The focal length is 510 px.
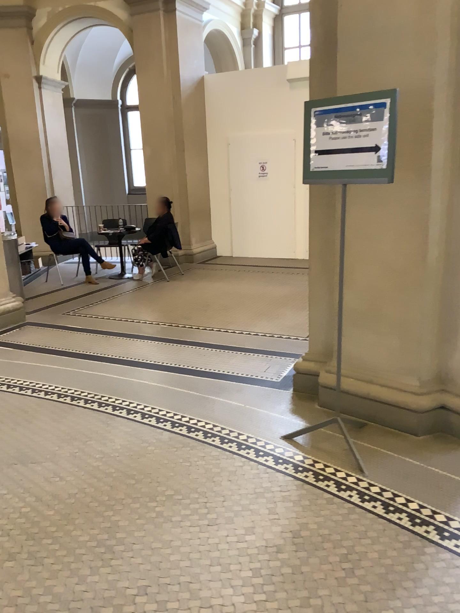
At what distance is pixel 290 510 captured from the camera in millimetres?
2303

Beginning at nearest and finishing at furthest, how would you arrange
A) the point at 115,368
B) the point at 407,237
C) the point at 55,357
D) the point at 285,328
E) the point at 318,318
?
the point at 407,237, the point at 318,318, the point at 115,368, the point at 55,357, the point at 285,328

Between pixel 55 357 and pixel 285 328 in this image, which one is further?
pixel 285 328

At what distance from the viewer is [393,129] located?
7.52 feet

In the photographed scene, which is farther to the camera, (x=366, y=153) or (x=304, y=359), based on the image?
(x=304, y=359)

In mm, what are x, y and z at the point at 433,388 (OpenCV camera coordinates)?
(1151, 473, 2902)

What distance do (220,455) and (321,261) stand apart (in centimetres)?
135

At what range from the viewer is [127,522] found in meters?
2.27

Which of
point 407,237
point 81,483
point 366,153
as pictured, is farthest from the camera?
point 407,237

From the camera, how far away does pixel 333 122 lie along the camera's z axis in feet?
8.01

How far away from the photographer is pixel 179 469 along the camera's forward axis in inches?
104

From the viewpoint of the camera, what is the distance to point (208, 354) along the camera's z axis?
436 centimetres

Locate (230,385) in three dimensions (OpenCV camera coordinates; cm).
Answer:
(-1, 59, 370)

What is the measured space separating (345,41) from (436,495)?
2399 millimetres

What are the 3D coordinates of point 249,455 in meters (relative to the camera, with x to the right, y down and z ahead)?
(0.10, 0.81, 2.76)

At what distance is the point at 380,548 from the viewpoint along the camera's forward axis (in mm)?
2061

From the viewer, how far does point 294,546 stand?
2084 millimetres

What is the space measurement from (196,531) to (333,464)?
2.70 ft

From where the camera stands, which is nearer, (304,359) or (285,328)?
(304,359)

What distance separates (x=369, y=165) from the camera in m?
2.38

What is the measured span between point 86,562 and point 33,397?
72.7 inches

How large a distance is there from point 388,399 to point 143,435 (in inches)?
57.2

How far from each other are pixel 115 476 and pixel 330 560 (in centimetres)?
117
